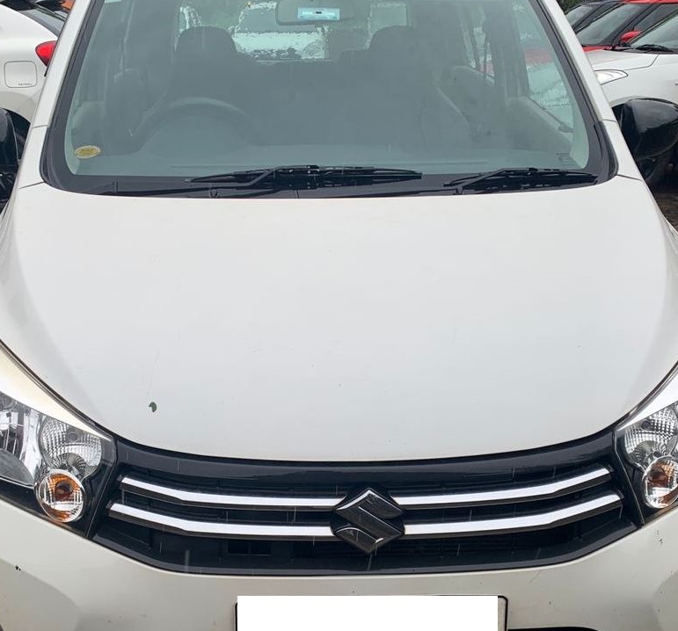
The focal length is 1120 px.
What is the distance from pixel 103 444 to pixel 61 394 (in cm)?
16

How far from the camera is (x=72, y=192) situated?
2.86m

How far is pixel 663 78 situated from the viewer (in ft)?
29.1

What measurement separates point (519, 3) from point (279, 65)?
794mm

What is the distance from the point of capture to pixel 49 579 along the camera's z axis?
1.94 metres

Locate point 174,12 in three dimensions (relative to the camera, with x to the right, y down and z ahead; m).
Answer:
(-0.49, -0.91, 3.38)

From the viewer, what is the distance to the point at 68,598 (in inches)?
76.1

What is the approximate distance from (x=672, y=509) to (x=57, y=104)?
2.00 meters

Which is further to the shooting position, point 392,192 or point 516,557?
point 392,192

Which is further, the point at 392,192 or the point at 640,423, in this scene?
the point at 392,192

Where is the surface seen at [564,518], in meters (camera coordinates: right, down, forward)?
(0.39, 0.35, 1.95)

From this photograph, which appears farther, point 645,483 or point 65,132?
point 65,132

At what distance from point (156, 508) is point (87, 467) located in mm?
153

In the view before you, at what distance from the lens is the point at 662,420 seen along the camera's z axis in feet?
6.81

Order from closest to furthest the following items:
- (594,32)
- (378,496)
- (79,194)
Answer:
(378,496) < (79,194) < (594,32)

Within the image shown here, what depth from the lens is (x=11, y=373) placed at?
2.17 m

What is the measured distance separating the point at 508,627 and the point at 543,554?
14cm

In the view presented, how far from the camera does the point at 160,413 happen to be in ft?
6.65

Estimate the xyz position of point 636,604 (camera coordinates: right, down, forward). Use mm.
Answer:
(524, 509, 1965)

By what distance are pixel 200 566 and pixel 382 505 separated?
0.33 metres

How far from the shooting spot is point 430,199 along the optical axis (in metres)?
2.82

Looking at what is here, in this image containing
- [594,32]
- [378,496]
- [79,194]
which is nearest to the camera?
[378,496]

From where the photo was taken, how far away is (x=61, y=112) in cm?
312
